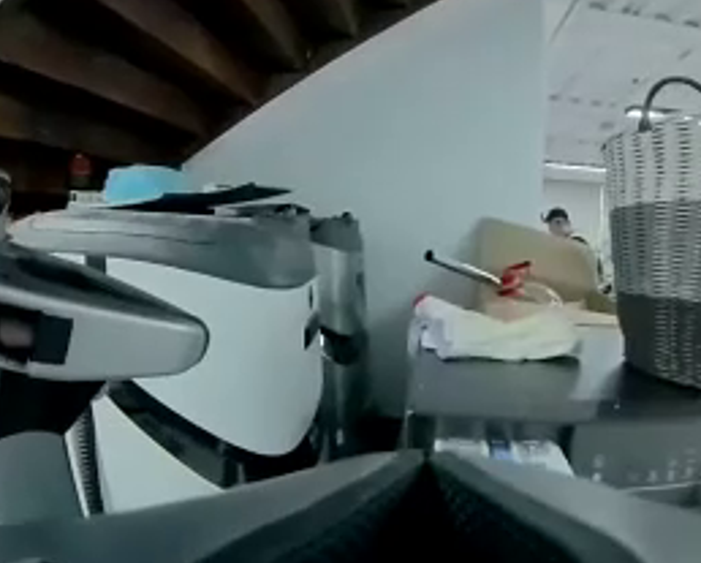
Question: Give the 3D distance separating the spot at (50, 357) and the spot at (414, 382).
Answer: 50cm

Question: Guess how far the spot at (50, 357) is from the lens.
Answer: 14cm

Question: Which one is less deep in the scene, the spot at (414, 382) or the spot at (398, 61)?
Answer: The spot at (414, 382)

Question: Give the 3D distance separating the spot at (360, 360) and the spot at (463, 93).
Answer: 130cm

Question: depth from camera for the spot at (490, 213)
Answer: 186cm

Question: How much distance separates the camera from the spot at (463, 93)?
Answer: 176cm

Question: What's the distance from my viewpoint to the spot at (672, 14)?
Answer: 186cm

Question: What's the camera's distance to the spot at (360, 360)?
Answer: 155cm

